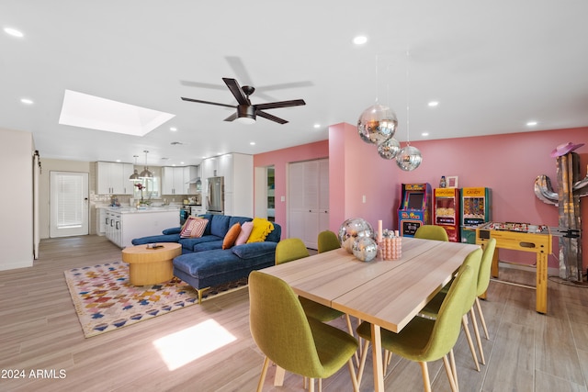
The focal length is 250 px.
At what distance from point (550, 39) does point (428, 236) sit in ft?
6.94

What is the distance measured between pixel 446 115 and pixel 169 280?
4.64 meters

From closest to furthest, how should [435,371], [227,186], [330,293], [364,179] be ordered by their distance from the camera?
[330,293] → [435,371] → [364,179] → [227,186]

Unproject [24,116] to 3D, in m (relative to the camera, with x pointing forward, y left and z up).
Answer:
(3.55, 3.87, 1.15)

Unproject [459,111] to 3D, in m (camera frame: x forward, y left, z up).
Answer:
(3.39, -2.27, 1.16)

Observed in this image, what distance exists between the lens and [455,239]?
458 centimetres

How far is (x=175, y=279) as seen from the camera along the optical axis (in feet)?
12.1

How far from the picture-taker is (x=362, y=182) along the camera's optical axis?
4.27 m

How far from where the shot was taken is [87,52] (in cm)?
202

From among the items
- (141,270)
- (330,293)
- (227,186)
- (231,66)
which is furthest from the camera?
(227,186)

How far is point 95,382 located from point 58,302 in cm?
189

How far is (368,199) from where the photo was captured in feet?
14.6

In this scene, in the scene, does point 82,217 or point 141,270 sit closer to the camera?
point 141,270

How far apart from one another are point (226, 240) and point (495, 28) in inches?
145

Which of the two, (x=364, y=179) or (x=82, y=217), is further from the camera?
(x=82, y=217)

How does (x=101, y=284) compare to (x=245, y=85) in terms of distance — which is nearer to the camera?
(x=245, y=85)

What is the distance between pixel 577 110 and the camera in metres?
3.20

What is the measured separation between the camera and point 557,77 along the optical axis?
2.38 metres

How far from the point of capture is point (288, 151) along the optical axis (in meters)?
6.02

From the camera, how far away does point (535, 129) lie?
13.5 feet

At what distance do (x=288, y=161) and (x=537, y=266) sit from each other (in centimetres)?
461

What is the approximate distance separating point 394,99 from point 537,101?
1696 millimetres

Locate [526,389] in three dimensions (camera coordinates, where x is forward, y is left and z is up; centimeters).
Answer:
(165, -155, -129)
